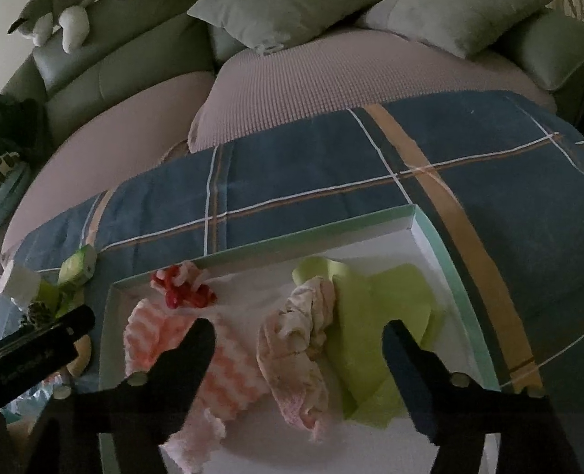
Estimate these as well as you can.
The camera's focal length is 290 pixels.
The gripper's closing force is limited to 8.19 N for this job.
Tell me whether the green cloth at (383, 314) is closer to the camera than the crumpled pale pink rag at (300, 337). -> No
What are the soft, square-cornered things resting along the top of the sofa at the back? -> Cushions
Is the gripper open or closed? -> The gripper is open.
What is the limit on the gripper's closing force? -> The closing force is limited to 8.19 N.
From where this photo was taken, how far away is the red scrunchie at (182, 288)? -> Around 216 mm
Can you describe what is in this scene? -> A shallow tray with a green rim holds several crumpled pieces of fabric, and it sits on a dark blue striped cloth. Two black gripper fingers reach in from the bottom of the view, and some small items lie to the left of the tray. A sofa with cushions is in the background.
